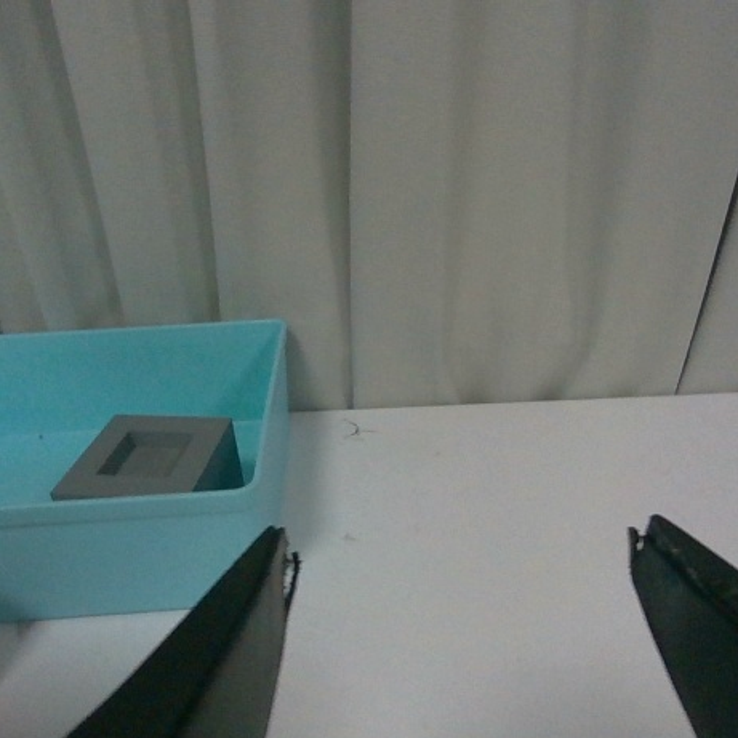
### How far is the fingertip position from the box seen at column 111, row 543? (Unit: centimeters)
32.6 cm.

